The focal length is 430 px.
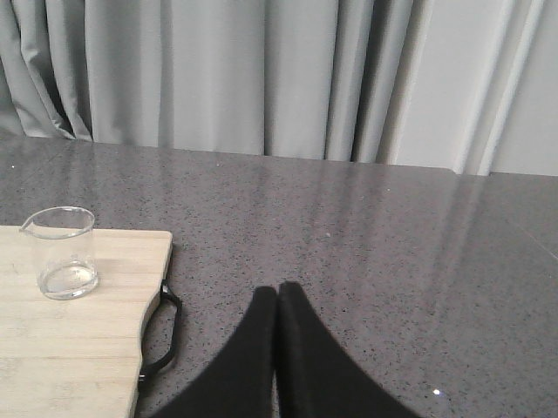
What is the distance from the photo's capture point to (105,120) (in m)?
0.721

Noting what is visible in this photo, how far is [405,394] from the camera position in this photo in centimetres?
31.5

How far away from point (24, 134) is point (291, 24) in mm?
485

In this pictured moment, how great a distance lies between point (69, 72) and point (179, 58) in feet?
0.563

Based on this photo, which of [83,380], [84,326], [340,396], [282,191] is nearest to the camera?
[340,396]

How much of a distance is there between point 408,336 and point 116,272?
0.865 ft

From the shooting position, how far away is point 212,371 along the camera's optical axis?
0.074m

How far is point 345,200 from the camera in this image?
622mm

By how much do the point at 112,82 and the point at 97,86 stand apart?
0.079 ft

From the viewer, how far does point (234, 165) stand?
0.704 m

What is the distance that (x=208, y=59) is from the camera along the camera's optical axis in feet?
2.303

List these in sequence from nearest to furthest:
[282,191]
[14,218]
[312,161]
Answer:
[14,218]
[282,191]
[312,161]

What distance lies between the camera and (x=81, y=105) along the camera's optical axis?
71.3 cm

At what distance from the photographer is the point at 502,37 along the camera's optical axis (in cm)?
69.6

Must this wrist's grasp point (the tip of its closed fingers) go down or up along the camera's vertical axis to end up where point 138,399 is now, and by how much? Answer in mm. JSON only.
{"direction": "down", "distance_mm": 103}

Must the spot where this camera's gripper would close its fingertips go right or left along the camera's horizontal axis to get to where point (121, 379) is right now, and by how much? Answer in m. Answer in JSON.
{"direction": "left", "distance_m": 0.105}

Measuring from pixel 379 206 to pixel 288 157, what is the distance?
0.227 metres

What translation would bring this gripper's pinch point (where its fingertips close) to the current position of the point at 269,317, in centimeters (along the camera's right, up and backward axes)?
(-0.3, 0.6, 2.3)

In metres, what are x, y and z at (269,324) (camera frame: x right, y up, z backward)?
(-0.003, -0.027, -0.091)

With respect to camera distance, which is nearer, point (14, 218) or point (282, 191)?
point (14, 218)

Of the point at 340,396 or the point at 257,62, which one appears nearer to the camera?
the point at 340,396

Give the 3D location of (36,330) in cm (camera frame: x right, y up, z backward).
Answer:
(-17.7, -9.5, -31.1)

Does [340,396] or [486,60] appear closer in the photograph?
[340,396]

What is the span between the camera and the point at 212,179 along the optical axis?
0.642 meters

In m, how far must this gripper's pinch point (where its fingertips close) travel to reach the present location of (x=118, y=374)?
0.214

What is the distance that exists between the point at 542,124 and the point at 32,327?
832mm

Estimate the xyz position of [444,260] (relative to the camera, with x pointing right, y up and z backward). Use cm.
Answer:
(18.7, -7.1, -49.5)
